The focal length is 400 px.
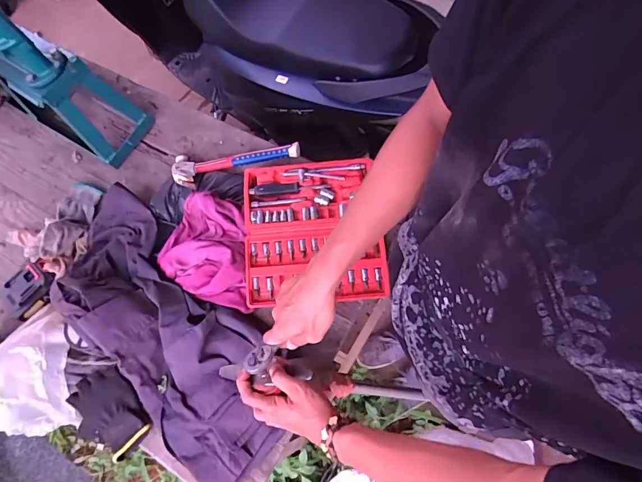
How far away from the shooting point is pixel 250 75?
104.0cm

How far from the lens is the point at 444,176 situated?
0.381m

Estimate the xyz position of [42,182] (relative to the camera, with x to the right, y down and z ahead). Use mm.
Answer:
(-608, -128, 879)

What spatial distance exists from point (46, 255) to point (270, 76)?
640 mm

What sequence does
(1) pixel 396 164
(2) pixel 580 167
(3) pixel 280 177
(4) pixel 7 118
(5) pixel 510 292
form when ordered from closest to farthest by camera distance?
(2) pixel 580 167 < (5) pixel 510 292 < (1) pixel 396 164 < (3) pixel 280 177 < (4) pixel 7 118

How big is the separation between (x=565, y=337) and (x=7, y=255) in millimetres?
974

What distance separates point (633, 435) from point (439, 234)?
0.671ft

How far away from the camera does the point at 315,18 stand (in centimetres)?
91.8

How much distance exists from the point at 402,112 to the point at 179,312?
1.900 ft

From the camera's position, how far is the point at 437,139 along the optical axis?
1.422 ft

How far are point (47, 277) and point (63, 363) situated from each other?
16.1cm

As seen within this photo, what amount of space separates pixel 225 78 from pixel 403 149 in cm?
92.4

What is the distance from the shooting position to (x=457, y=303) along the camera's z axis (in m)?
0.391

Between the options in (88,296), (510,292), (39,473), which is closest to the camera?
(510,292)

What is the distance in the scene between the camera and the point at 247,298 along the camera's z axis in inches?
26.70

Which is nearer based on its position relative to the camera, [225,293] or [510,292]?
[510,292]

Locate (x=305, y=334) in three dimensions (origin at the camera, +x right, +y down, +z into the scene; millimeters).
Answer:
(-20, 118, 509)

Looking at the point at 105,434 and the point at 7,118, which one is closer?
the point at 105,434

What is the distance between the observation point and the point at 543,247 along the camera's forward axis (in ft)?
0.834

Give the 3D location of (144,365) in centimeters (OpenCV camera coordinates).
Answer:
(-28.8, 20.3, 65.7)

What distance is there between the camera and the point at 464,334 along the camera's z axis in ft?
1.259

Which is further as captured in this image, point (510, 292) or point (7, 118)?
point (7, 118)

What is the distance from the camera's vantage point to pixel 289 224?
2.309 ft
